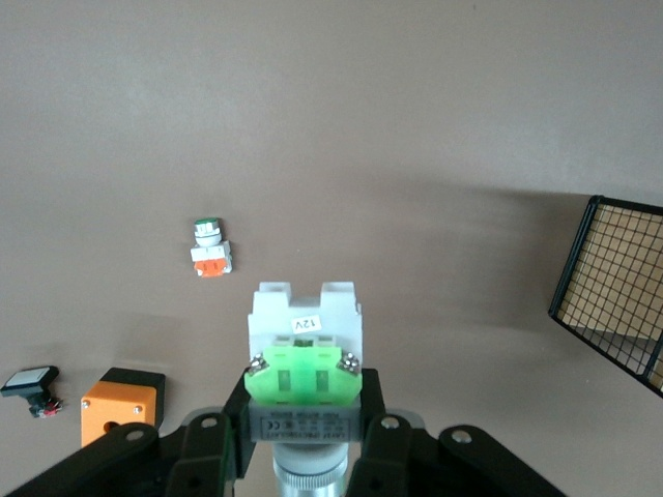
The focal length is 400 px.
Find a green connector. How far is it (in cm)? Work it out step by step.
Pixel: (300, 375)
Edge pixels: (249, 372), (360, 373)
Span in pixels = √((360 - 249)² + (373 - 372)²) = 111 px
Physical span ≈ 3.7 cm
Distance from the camera = focal length × physical span / span in pixels = 400 × 3.7 / 111 = 13.3 cm
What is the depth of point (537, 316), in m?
0.507
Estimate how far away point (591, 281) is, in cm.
47.5
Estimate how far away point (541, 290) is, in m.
0.498
